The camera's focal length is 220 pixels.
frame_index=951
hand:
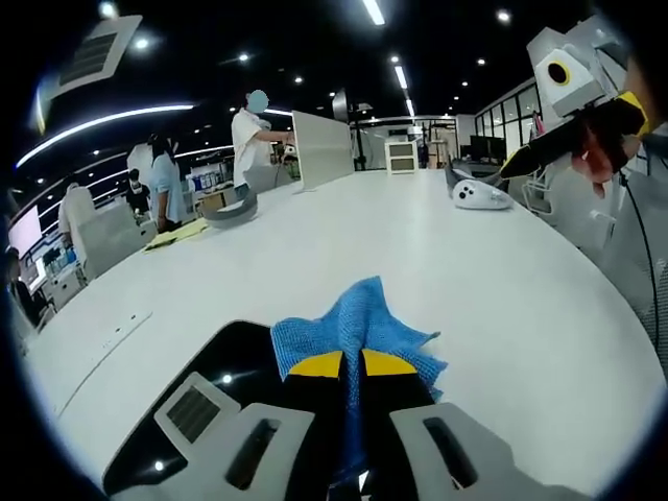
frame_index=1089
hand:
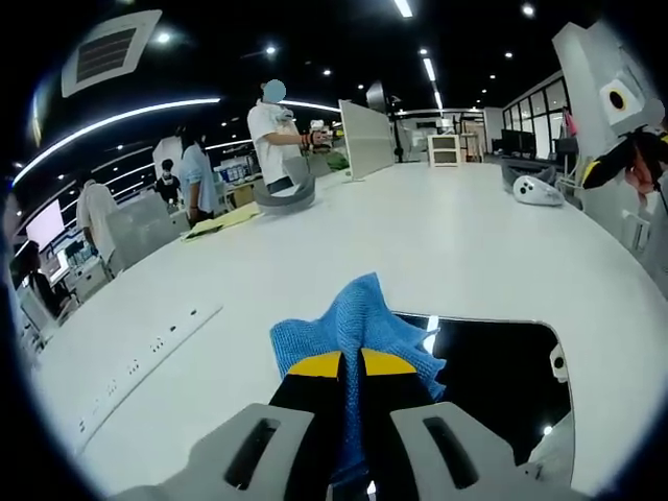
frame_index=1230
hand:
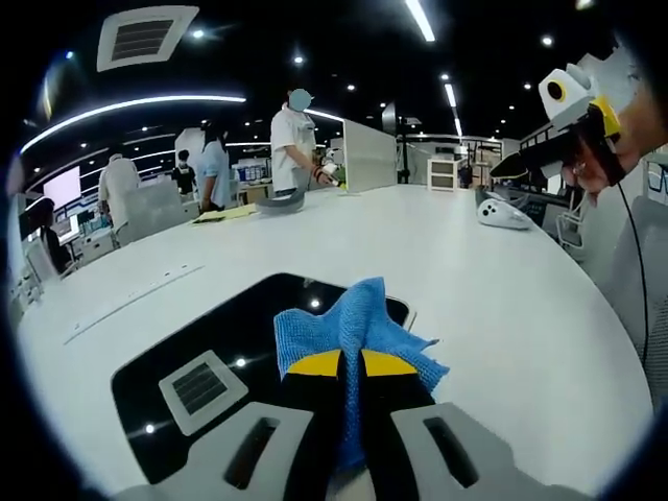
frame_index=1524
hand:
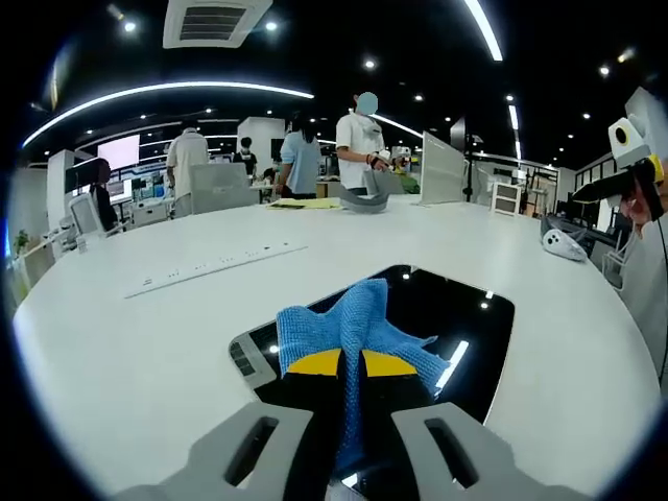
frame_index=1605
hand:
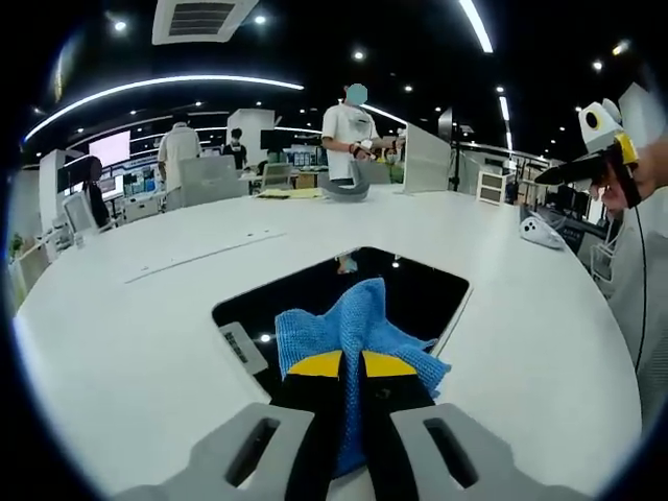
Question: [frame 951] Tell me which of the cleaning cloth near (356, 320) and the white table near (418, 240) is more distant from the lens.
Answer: the white table

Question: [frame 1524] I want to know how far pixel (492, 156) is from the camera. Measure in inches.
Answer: 188.7 inches

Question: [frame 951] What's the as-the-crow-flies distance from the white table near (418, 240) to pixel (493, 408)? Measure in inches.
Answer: 9.4 inches

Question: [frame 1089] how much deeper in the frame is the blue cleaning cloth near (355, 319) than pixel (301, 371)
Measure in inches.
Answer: 2.1 inches

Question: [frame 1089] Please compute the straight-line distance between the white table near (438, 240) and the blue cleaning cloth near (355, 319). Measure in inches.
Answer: 7.3 inches

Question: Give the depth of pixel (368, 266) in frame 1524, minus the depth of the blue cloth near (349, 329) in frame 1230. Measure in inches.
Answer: 6.2 inches

